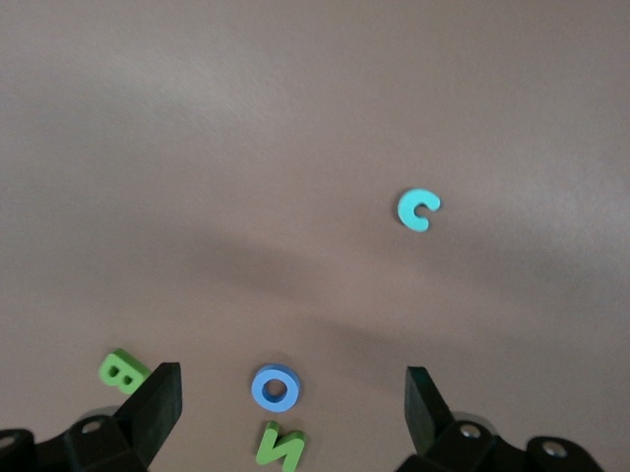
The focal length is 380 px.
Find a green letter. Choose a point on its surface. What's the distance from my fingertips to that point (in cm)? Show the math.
Where the fingertips would meet: at (294, 384), depth ~ 16.4 cm
Green letter: at (289, 447), depth ~ 27.0 cm
Forward = object depth - fingertip depth = 27.0 - 16.4 = 10.6 cm
Right of the fingertips ~ -1.0 cm
Down from the fingertips ~ 8.6 cm
Distance = sqrt(forward**2 + right**2 + down**2) = sqrt(10.6**2 + (-1.0)**2 + 8.6**2) = 13.7 cm
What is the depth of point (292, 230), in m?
0.248
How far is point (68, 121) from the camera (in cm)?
24.8
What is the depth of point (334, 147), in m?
0.236
